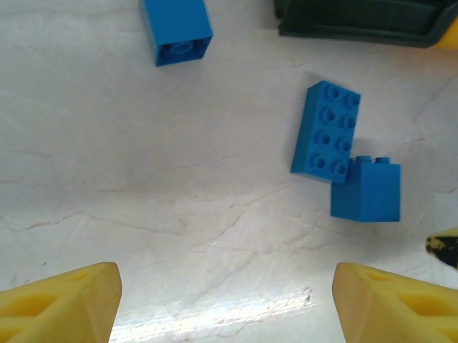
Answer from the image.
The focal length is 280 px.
Query: Would you say the blue brick near x=325, y=139 is less than 29 centimeters from the gripper's fingertips?
Result: yep
